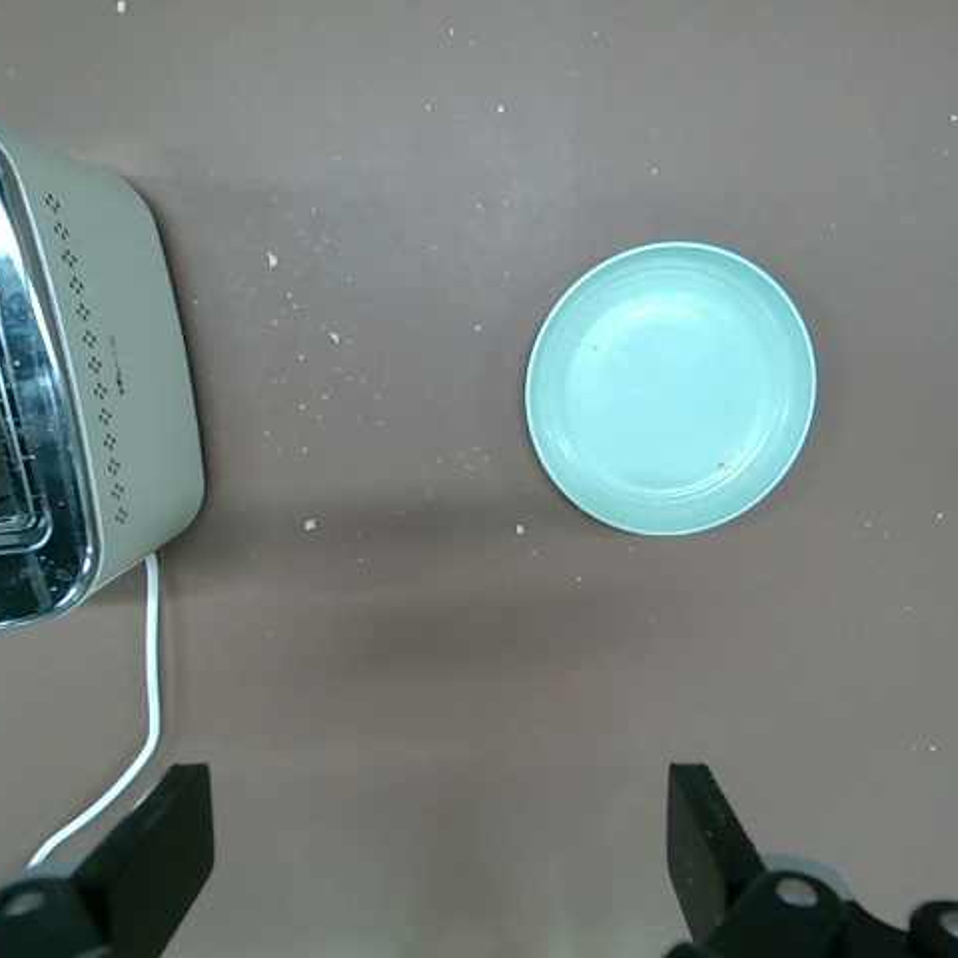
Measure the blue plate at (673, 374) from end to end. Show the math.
Actual span ~ 19.8 cm
Endpoints: (525, 388), (815, 388)
Span in pixels = 815 - 525 = 290 px
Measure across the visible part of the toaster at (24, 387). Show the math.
Actual span ~ 23.3 cm
Endpoints: (24, 140), (24, 623)
Span in pixels = 623 - 140 = 483 px
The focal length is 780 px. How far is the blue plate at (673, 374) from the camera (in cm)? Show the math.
Distance from the camera = focal length * actual span / span in pixels = 780 * 19.8 / 290 = 53.3 cm
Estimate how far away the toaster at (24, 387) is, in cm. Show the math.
Distance from the camera = focal length * actual span / span in pixels = 780 * 23.3 / 483 = 37.6 cm
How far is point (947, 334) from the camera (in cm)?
54.1
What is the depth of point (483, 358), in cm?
53.6
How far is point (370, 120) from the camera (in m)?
0.502
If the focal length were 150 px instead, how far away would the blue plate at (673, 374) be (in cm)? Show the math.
Distance from the camera = focal length * actual span / span in pixels = 150 * 19.8 / 290 = 10.2 cm
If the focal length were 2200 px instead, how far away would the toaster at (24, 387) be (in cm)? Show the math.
Distance from the camera = focal length * actual span / span in pixels = 2200 * 23.3 / 483 = 106.1 cm
